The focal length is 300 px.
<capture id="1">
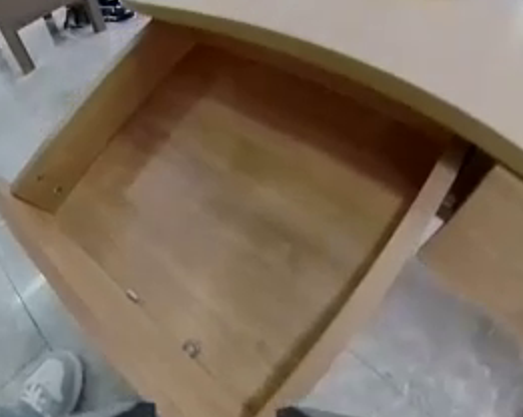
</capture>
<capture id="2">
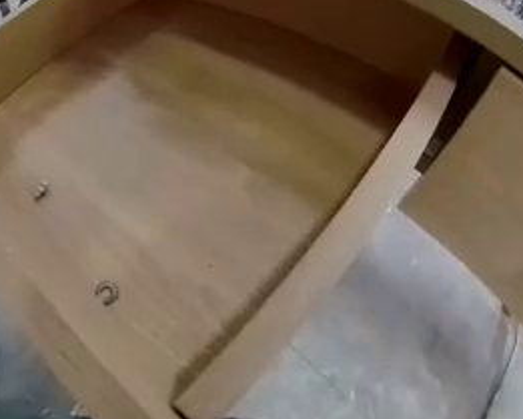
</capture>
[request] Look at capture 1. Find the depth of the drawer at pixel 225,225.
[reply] 11.1 inches.
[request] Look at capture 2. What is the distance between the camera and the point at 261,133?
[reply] 8.7 inches.
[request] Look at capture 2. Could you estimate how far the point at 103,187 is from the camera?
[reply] 7.4 inches.
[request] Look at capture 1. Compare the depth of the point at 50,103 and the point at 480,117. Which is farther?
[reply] The point at 50,103.
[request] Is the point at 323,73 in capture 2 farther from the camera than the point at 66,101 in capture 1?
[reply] No.
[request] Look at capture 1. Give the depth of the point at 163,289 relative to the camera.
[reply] 10.5 inches.
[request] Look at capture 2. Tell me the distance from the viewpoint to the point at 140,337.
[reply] 5.8 inches.
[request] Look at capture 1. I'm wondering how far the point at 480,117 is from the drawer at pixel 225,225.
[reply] 8.5 inches.
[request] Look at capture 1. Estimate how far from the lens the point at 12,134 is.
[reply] 35.3 inches.
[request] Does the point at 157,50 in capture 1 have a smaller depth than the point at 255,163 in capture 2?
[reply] No.
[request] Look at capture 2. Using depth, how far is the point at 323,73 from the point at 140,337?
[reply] 9.5 inches.
